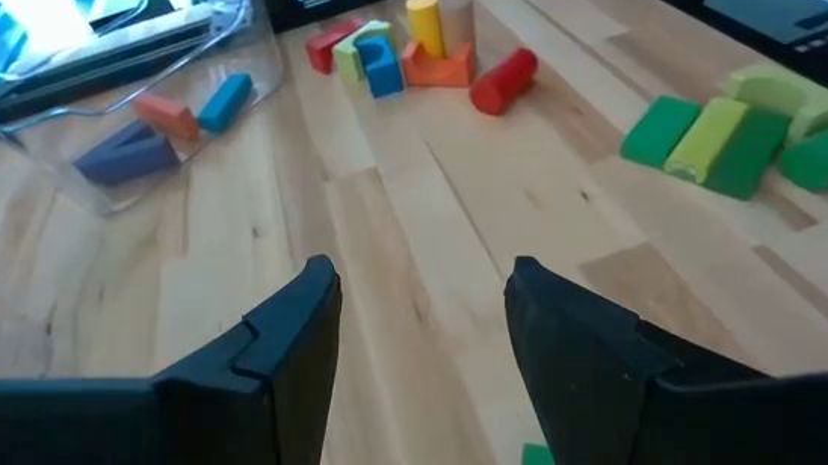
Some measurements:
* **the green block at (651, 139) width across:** 30 mm.
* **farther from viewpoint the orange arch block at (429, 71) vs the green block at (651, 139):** The orange arch block.
